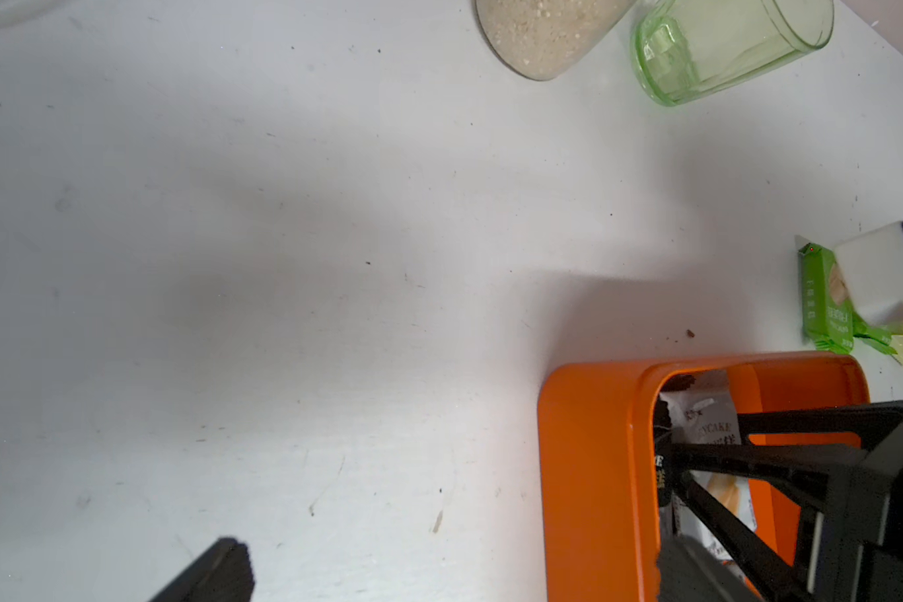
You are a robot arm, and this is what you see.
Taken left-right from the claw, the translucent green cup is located 138 mm right.
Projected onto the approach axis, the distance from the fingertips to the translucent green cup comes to 187 mm.
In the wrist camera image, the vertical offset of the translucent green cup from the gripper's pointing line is 107 mm up.
